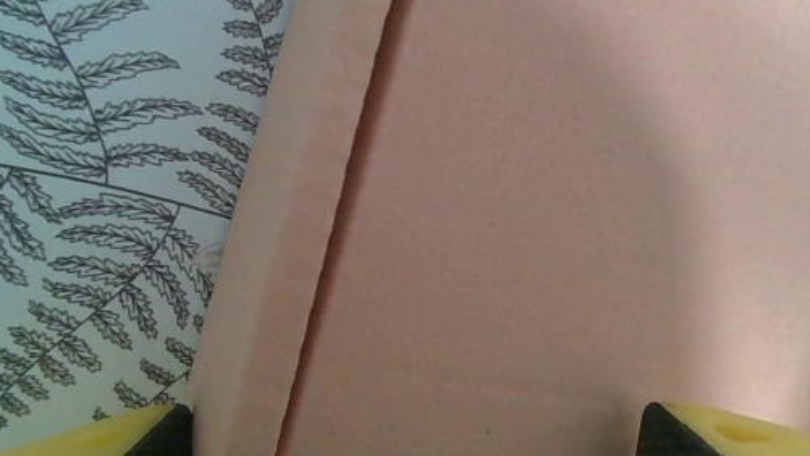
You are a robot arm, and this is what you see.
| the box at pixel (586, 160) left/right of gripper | Right |
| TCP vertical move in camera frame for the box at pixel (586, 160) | Up |
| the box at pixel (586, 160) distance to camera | 3.9 in |
